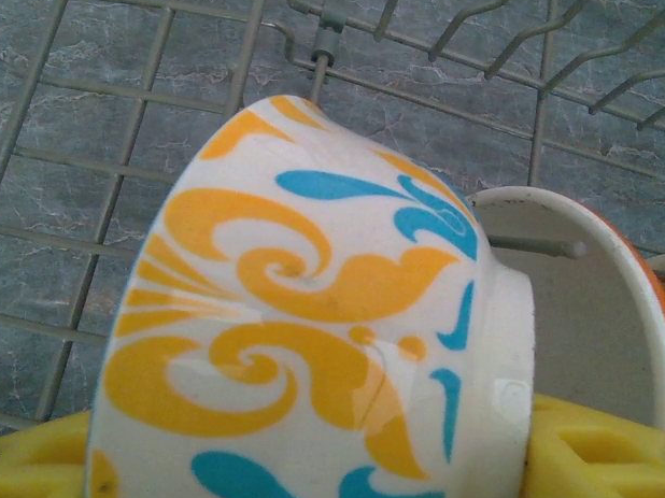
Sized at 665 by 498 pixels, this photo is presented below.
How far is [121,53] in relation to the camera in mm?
198

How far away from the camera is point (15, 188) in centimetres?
17.9

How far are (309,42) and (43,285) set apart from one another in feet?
0.562

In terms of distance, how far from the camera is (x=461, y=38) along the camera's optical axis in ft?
0.794

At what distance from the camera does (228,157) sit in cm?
6.5

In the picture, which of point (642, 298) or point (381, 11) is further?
point (381, 11)

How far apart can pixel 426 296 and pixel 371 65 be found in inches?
7.69

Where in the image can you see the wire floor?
(115, 175)

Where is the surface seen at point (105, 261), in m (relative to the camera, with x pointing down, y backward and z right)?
(0.006, -0.182, -0.099)

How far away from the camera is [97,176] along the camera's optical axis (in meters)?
0.187

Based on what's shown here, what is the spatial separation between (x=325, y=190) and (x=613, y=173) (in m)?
0.255

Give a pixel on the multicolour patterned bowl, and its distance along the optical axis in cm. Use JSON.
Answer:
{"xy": [308, 315], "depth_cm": 5.8}

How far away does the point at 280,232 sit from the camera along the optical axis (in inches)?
2.40

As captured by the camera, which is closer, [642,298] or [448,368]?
[448,368]

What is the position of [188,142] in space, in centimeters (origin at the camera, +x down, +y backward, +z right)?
(-5.0, -19.8, -6.8)

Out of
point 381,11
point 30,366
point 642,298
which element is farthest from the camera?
point 381,11

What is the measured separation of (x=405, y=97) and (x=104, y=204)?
0.151 metres

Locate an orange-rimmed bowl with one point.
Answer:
[588, 315]

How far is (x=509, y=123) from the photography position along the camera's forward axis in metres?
0.239

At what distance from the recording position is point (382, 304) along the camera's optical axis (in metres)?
0.060
